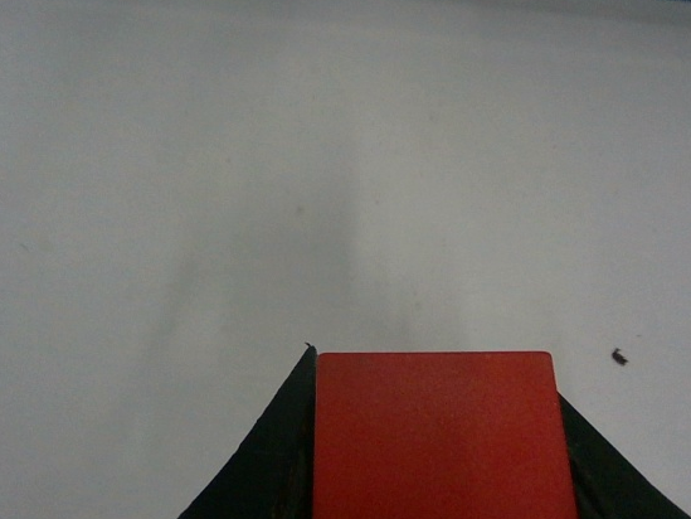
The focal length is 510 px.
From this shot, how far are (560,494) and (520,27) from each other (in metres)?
0.294

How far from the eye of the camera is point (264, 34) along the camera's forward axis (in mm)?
272

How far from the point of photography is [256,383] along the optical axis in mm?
164

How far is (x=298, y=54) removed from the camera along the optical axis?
26.4cm

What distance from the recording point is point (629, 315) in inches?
7.28

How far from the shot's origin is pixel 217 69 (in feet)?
0.831

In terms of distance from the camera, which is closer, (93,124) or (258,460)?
(258,460)

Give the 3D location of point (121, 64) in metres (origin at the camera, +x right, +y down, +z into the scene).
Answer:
(-0.109, -0.095, 0.252)

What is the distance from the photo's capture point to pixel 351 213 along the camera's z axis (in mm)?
206

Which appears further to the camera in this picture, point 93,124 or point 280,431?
point 93,124

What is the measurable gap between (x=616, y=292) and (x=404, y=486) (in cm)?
15.9

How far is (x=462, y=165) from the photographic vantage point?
0.225 meters

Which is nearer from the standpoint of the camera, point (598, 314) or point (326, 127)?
point (598, 314)

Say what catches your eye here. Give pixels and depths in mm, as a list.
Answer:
- white tabletop [335, 131]: 233 mm
- magnetic block [441, 446]: 68 mm

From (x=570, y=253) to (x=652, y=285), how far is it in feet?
0.110

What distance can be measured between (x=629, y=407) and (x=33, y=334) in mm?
200

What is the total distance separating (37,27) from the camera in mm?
264

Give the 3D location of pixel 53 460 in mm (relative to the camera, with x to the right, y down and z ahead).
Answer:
(-84, 58, 150)
